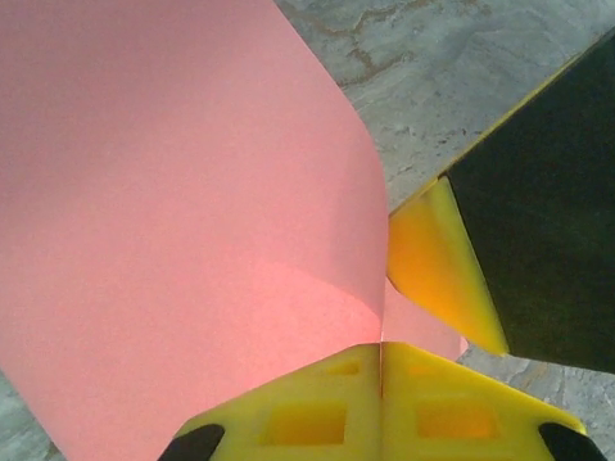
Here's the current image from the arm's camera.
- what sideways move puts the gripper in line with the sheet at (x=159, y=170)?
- Around 2.2 inches to the left.
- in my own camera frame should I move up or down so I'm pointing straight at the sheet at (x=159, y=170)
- Up, as the camera sees it.
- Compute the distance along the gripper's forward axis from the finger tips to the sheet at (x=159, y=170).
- About 1.9 inches, forward only.
